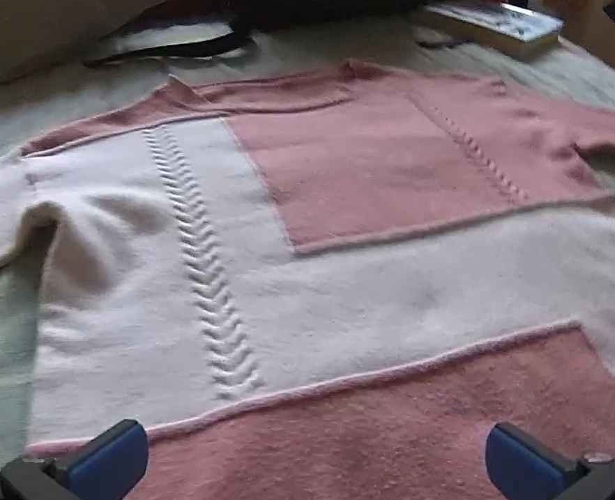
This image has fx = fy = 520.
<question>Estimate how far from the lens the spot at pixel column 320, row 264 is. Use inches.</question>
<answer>12 inches</answer>
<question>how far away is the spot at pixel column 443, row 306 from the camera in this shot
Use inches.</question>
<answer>11 inches</answer>
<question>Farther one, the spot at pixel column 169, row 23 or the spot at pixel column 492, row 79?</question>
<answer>the spot at pixel column 169, row 23</answer>
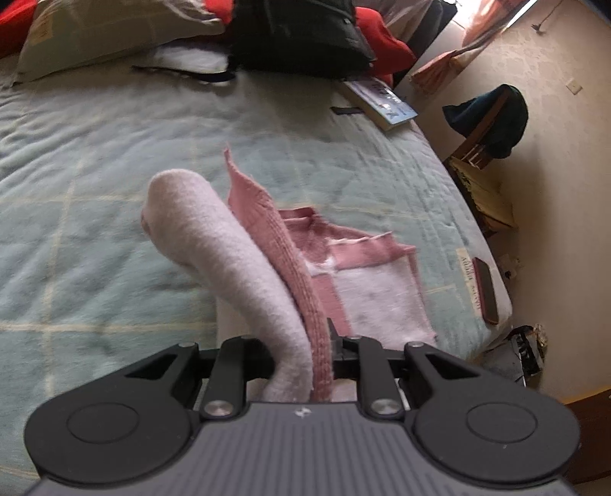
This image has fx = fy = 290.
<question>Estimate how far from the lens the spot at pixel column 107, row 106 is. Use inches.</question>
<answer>12 inches</answer>
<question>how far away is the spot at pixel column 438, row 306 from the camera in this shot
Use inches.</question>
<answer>17 inches</answer>
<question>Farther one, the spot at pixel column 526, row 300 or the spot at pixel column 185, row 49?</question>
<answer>the spot at pixel column 526, row 300</answer>
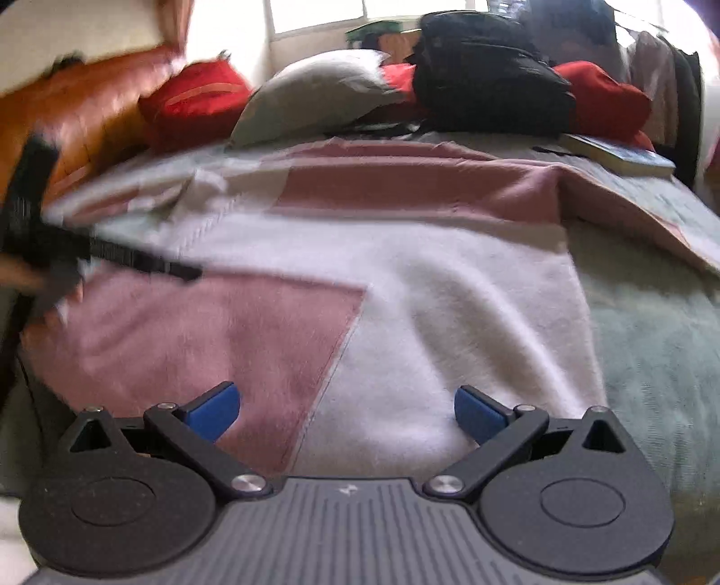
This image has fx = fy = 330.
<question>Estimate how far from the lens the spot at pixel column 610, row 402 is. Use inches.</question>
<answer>5 inches</answer>
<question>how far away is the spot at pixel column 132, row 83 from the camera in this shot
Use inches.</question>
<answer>41 inches</answer>
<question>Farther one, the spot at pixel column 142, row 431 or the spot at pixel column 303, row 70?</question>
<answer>the spot at pixel column 303, row 70</answer>
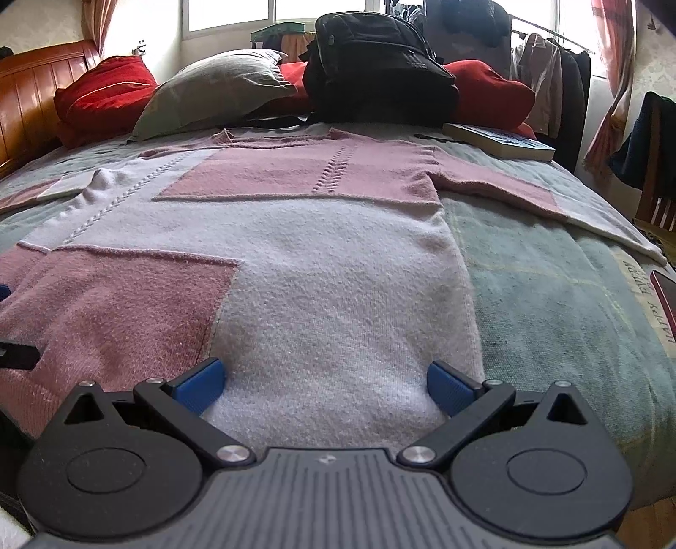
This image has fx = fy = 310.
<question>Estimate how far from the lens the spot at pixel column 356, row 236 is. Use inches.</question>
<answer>9 inches</answer>
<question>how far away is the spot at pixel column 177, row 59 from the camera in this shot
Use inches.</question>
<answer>75 inches</answer>
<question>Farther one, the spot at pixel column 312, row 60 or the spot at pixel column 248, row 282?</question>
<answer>the spot at pixel column 312, row 60</answer>
